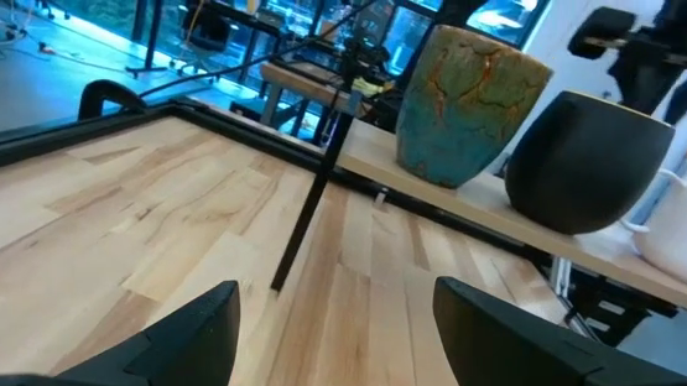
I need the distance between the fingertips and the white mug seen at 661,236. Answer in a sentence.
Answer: The white mug seen at 661,236 lies roughly 15.5 inches from the fingertips.
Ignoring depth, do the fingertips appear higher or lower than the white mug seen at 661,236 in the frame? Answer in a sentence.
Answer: The fingertips are lower in the frame.
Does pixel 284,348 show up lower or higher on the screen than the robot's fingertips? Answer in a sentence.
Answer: Pixel 284,348 is lower in the picture.
